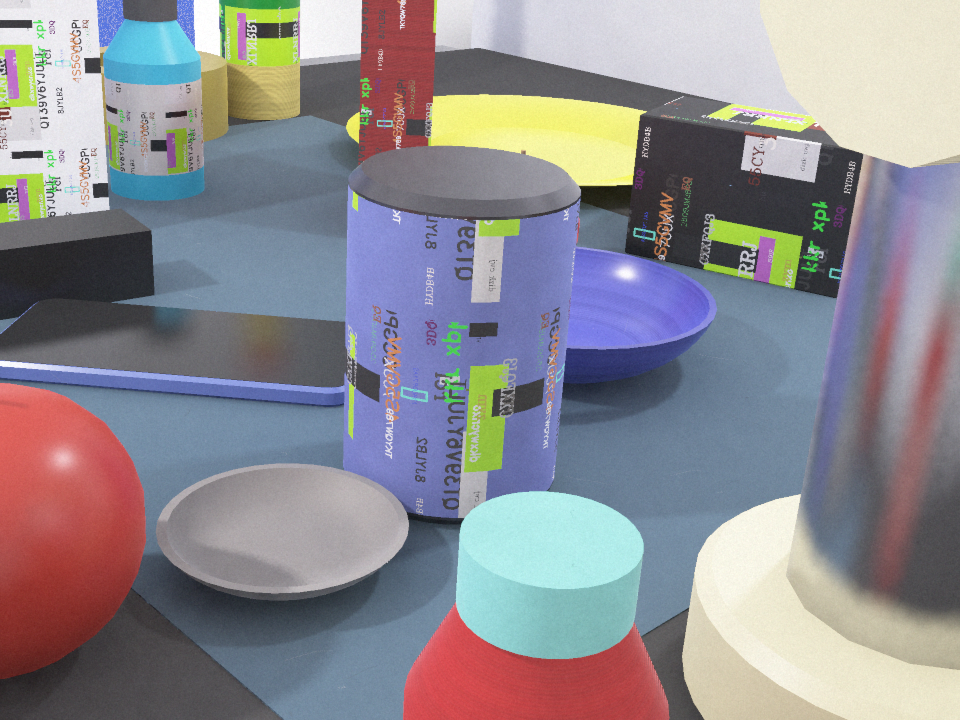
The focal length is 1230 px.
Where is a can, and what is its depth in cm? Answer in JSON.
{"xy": [456, 324], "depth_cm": 37.2}
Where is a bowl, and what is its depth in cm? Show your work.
Position in the image: (282, 530)
Edge pixels: (157, 538), (408, 526)
Size in pixels = sqrt((408 - 157)^2 + (538 - 526)^2) = 251 px
True size ≈ 7.4 cm
Depth = focal length * true size / size in pixels = 1230 * 7.4 / 251 = 36.3 cm
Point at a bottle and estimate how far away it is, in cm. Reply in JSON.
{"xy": [154, 105], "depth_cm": 69.8}
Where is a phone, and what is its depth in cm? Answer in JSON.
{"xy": [177, 352], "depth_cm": 49.9}
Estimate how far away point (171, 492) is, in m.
0.412
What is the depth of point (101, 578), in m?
0.304
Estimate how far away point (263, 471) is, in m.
0.403
